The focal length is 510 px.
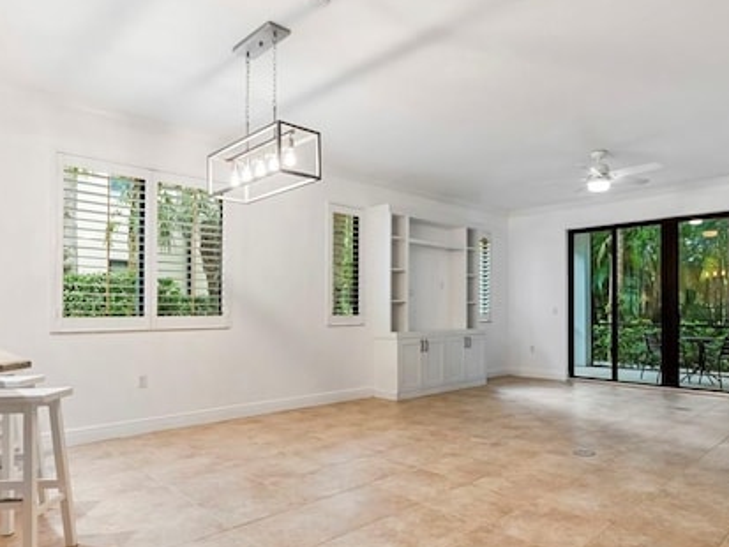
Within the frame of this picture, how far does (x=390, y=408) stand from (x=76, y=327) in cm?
320

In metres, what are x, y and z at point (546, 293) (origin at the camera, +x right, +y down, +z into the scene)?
(3.03, 0.34, 8.23)

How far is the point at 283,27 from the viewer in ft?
10.6

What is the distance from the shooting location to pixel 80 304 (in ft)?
15.3

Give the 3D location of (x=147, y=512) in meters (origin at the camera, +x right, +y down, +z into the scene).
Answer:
(-1.22, 1.36, 3.00)

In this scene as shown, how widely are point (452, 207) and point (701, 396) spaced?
14.3 feet

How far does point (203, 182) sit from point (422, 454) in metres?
3.43

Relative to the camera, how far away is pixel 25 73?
4118 millimetres

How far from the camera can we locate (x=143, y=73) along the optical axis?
402cm

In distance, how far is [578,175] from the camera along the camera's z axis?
634 centimetres

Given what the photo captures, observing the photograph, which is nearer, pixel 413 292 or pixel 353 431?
pixel 353 431

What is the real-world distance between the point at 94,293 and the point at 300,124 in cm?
235

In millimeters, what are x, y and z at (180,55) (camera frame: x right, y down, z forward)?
(-1212, -1460, 3701)

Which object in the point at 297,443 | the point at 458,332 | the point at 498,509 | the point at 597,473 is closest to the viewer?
the point at 498,509

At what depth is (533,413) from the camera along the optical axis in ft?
17.6

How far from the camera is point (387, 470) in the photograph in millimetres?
3600

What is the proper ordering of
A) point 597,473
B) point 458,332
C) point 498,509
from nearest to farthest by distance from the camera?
point 498,509 < point 597,473 < point 458,332

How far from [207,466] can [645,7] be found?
411cm

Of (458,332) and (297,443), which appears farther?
(458,332)

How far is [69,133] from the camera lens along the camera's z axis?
186 inches

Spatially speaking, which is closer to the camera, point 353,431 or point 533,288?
point 353,431

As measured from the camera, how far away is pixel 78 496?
3287mm

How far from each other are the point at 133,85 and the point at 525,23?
298 centimetres
